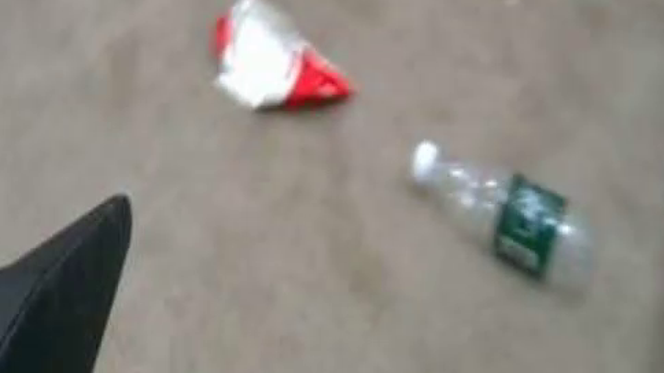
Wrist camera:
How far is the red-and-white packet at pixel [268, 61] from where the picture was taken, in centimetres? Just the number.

72.6

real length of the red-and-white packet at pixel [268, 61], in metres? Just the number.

0.127

